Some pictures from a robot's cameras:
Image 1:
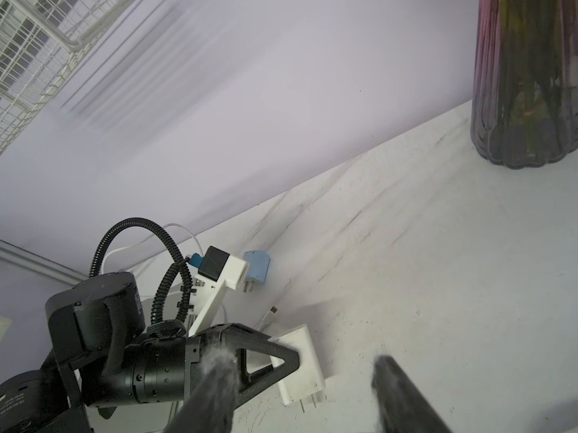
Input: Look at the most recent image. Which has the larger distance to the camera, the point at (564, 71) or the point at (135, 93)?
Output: point at (135, 93)
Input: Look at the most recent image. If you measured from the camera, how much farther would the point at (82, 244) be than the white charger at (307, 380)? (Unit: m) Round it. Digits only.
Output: 0.43
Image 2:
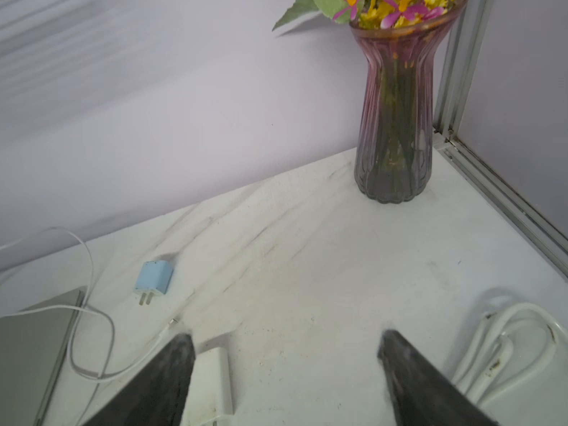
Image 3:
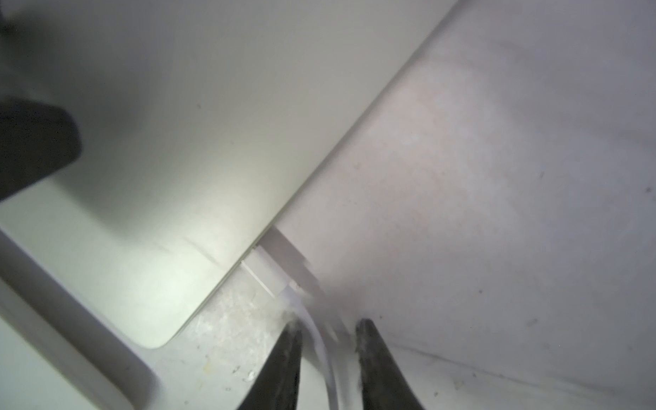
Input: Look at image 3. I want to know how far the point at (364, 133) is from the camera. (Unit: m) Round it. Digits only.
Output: 0.09
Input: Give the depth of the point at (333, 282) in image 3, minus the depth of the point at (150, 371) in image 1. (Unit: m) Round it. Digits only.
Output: -0.14
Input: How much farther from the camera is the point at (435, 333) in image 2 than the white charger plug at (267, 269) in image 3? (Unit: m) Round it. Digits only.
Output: 0.14
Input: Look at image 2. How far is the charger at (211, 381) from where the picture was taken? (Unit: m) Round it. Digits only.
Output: 0.27
